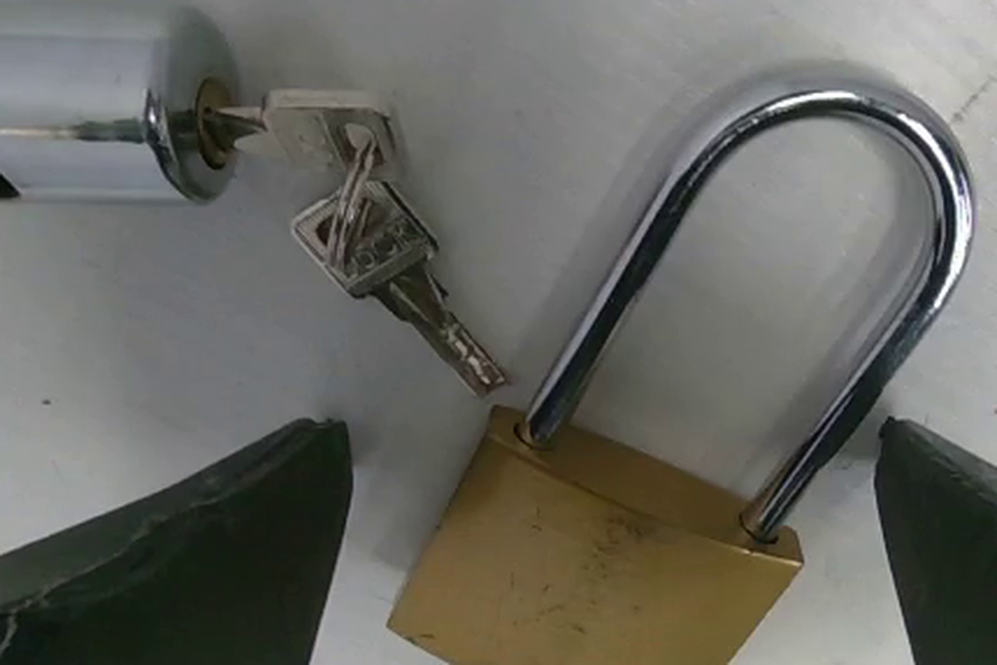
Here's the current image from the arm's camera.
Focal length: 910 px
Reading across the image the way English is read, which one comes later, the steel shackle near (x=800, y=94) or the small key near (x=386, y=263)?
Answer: The steel shackle.
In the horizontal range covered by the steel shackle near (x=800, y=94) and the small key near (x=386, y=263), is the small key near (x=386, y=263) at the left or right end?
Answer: Left.
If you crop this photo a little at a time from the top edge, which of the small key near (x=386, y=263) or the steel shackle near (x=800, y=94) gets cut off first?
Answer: The steel shackle.
